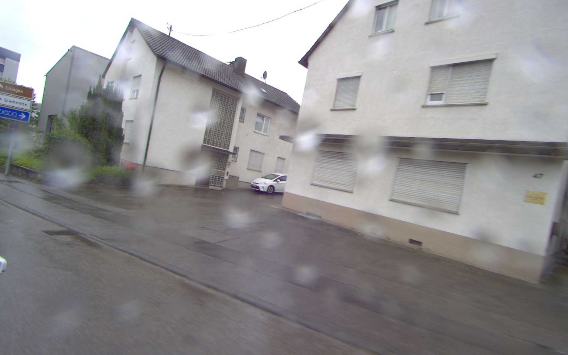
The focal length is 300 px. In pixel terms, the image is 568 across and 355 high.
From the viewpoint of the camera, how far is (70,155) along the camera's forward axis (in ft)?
45.5

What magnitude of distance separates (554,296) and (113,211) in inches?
439

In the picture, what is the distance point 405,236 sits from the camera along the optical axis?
981 centimetres

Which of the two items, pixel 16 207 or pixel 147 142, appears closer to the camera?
pixel 16 207

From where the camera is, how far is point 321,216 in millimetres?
12522

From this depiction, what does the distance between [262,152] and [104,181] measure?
11626 millimetres

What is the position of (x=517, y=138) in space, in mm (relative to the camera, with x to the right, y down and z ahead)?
(6375, -1018, 8098)

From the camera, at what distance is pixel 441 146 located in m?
8.93

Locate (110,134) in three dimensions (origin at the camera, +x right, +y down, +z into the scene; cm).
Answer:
(-977, -233, 1677)

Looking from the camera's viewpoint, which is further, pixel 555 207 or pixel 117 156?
pixel 117 156

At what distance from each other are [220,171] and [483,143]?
15.3 metres

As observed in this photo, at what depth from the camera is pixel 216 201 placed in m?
13.6

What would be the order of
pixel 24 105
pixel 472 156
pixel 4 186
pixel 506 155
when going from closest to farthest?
pixel 506 155 → pixel 472 156 → pixel 4 186 → pixel 24 105

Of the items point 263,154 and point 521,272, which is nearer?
point 521,272

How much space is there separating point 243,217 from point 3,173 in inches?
544

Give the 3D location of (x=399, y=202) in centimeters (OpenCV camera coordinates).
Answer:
(398, 83, 1015)

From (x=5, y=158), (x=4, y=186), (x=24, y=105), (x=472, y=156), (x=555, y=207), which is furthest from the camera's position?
(x=5, y=158)

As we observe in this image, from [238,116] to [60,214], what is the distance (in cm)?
1406

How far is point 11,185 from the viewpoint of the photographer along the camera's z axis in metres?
11.1

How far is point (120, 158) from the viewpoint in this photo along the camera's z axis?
16.8m

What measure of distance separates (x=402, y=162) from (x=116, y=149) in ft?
48.2

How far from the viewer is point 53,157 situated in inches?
530

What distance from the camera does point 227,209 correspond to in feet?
37.5
